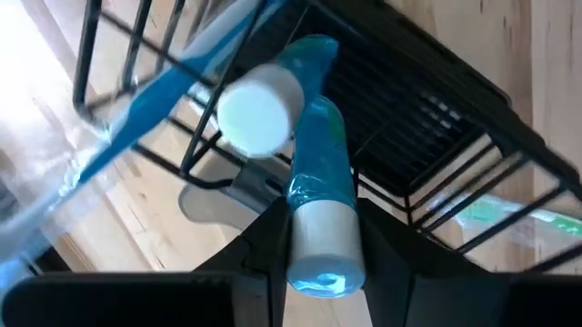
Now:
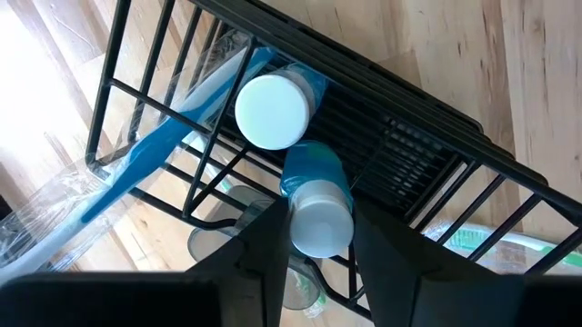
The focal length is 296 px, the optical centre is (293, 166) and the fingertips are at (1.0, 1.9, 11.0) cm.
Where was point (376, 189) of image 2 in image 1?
[382, 153]
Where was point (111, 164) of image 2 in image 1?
[107, 116]
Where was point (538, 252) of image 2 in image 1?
[549, 223]
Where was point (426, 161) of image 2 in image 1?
[440, 130]
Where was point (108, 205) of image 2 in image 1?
[108, 163]
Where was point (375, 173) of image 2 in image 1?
[384, 138]
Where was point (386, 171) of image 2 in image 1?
[396, 136]
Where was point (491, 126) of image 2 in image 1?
[509, 91]
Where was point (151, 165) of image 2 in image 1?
[153, 119]
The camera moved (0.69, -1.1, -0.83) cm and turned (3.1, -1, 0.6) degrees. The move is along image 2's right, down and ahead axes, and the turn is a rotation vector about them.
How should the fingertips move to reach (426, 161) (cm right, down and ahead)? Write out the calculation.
Same point in image 1: (440, 130)
Lens distortion: small
Without the rotation = (440, 130) rotated by (-3.1, 1, -0.6) degrees = (445, 144)
Disparity in x = 445 - 426 = 19 px
Pixels from centre = 445 - 293 = 152 px
Depth = (focal length * move right - pixels from centre * move ahead) / disparity = (296 * 0.69 - 152 * (-0.83)) / 19 = (204.24 - (-126.16)) / 19 = 330.4 / 19 = 17.4 cm
Right of the camera = (x - centre x) * depth / focal length = (426 - 293) * 17.4 / 296 = 7.8 cm
Down from the camera = (y - centre y) * depth / focal length = (161 - 166) * 17.4 / 296 = -0.3 cm
Offset = (right, down, depth) - fingertips = (7.8, -0.3, 17.4) - (1.0, 1.9, 11.0) = (6.8, -2.2, 6.4) cm
Between the fingers? no
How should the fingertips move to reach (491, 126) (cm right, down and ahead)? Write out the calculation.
Same point in image 1: (509, 91)
Lens distortion: small
Without the rotation = (509, 91) rotated by (-3.1, 1, -0.6) degrees = (514, 105)
Disparity in x = 514 - 491 = 23 px
Pixels from centre = 514 - 293 = 221 px
Depth = (focal length * move right - pixels from centre * move ahead) / disparity = (296 * 0.69 - 221 * (-0.83)) / 23 = (204.24 - (-183.43)) / 23 = 387.67 / 23 = 16.9 cm
Right of the camera ≈ 11.5 cm
Down from the camera ≈ -2.3 cm
Offset = (right, down, depth) - fingertips = (11.5, -2.3, 16.9) - (1.0, 1.9, 11.0) = (10.5, -4.2, 5.9) cm
Between the fingers? no
